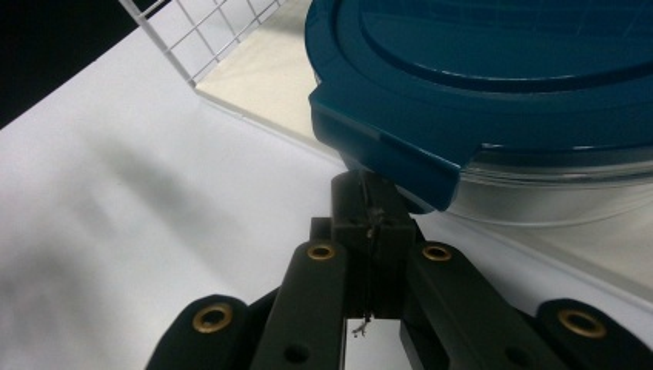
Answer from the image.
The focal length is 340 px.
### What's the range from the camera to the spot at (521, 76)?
about 86 millimetres

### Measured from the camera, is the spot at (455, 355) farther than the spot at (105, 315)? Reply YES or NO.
NO

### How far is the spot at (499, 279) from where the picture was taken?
about 132 millimetres

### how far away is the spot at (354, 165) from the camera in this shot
about 116 millimetres

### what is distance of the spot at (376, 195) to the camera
about 89 millimetres

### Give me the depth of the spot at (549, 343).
about 56 millimetres

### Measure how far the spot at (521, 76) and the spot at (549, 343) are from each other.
about 63 millimetres

